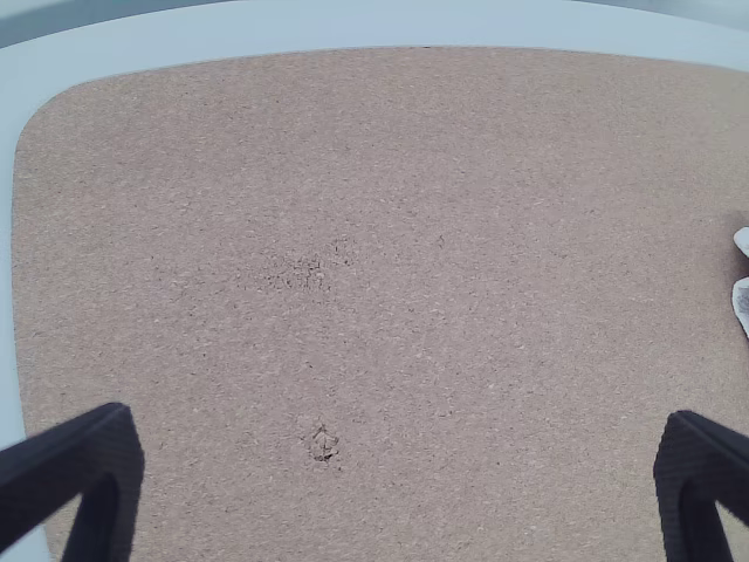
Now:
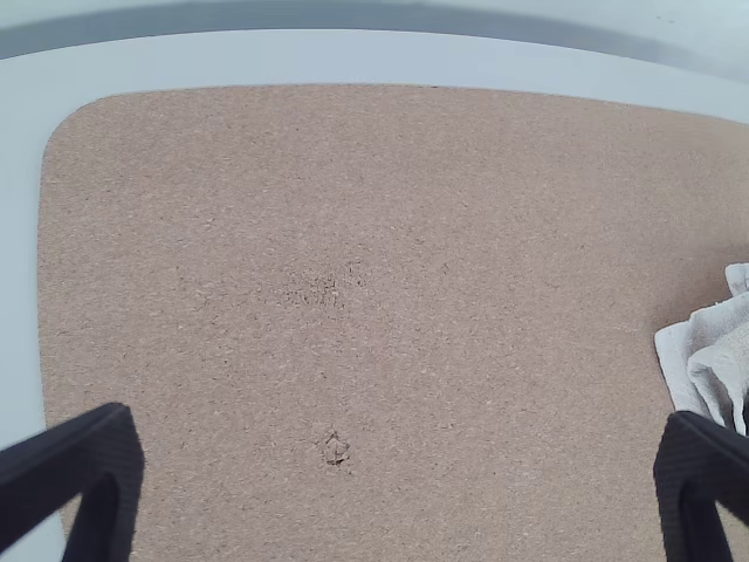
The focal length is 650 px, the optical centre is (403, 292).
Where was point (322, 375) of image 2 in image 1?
[307, 364]
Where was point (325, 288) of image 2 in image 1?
[310, 270]
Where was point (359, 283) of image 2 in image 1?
[347, 263]
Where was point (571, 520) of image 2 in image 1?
[583, 510]
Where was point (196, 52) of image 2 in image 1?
[171, 29]
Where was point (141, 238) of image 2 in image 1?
[114, 228]
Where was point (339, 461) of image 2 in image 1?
[328, 457]
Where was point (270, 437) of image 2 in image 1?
[254, 433]
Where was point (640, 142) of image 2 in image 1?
[652, 96]
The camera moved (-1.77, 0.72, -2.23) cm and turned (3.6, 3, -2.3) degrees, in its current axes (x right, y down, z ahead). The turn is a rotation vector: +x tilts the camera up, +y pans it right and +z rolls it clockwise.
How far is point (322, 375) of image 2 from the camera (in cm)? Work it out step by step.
In image 1: (307, 364)
Lens distortion: small
Without the rotation = (307, 364) rotated by (-3.6, -3, 2.3) degrees = (267, 402)
Disparity in x = 267 − 322 = -55 px
Pixels from centre = 267 − 403 = -136 px
Depth = (focal length × move right − pixels from centre × move ahead) / disparity = (650 × (-1.77) − (-136) × (-2.23)) / (-55) = (-1150.5 − 303.28) / (-55) = -1453.78 / (-55) = 26.4 cm
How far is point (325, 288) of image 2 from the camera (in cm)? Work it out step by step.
In image 1: (310, 270)
Lens distortion: small
Without the rotation = (310, 270) rotated by (-3.6, -3, 2.3) degrees = (275, 306)
Disparity in x = 275 − 325 = -50 px
Pixels from centre = 275 − 403 = -128 px
Depth = (focal length × move right − pixels from centre × move ahead) / disparity = (650 × (-1.77) − (-128) × (-2.23)) / (-50) = (-1150.5 − 285.44) / (-50) = -1435.94 / (-50) = 28.7 cm
